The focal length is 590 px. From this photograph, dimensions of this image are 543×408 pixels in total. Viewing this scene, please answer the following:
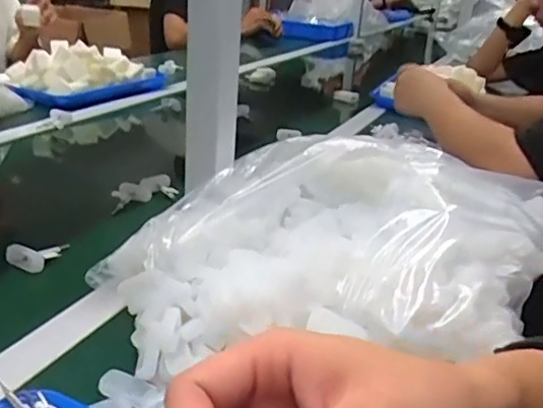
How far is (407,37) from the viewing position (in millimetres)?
2633

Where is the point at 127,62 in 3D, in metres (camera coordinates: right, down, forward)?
(-0.288, -0.283, 1.176)

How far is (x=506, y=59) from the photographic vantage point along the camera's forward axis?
5.043 feet

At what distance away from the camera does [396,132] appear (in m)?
0.948

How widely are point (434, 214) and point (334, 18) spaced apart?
1992 mm

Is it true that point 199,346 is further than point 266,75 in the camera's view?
No

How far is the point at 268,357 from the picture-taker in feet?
0.710

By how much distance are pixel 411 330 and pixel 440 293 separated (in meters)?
0.038

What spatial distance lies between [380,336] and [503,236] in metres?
0.159

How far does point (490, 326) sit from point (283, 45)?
1771 millimetres

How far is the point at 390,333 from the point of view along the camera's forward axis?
1.387 feet

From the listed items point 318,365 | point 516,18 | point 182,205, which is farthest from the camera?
point 516,18

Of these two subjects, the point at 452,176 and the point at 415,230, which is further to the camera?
the point at 452,176

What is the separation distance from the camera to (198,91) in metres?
0.587

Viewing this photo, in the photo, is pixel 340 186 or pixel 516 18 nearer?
pixel 340 186

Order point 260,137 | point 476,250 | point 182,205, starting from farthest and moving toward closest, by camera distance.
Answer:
point 260,137, point 182,205, point 476,250

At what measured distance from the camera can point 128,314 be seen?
1.614ft

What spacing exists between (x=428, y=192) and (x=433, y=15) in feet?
7.800

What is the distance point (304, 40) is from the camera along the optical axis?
2043 millimetres

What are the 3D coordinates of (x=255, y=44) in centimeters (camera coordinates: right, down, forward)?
(-5.2, -51.6, 189.9)

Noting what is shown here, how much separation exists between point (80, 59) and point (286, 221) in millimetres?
697

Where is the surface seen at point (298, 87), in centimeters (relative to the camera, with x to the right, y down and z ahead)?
(10.2, -43.2, 218.1)

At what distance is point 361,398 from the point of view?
0.647 feet
